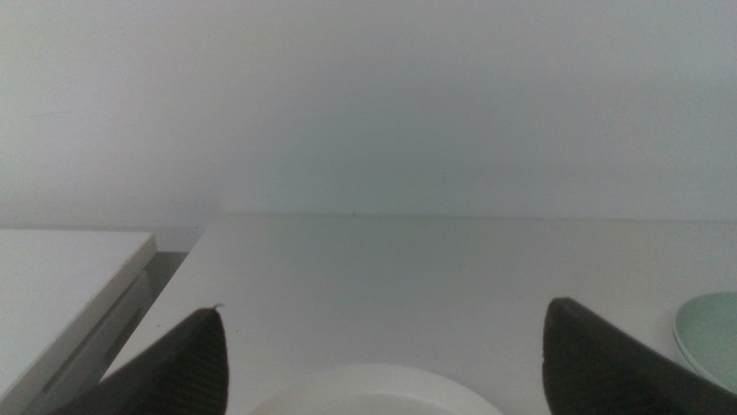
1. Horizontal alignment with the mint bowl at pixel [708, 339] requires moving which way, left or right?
Right
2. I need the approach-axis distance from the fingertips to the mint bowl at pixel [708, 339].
Approx. 262 mm
